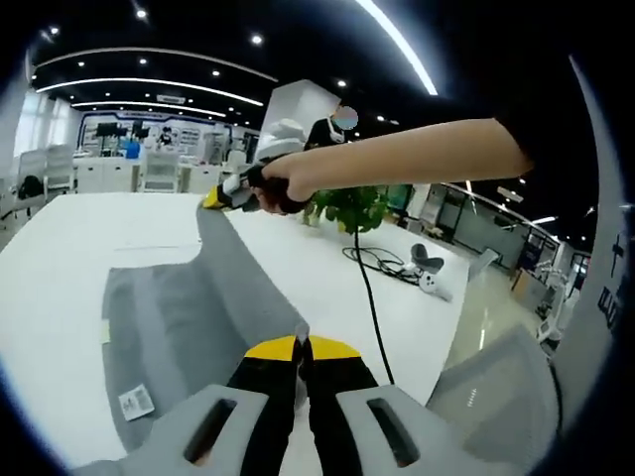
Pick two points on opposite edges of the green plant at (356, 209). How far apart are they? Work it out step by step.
Physical span: about 31.8 cm
Endpoints: (305, 214), (386, 207)
Span in pixels = sqrt((386 - 305)^2 + (214 - 207)^2) = 81 px
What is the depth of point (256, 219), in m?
0.828
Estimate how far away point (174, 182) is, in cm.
213.0
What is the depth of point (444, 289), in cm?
56.9
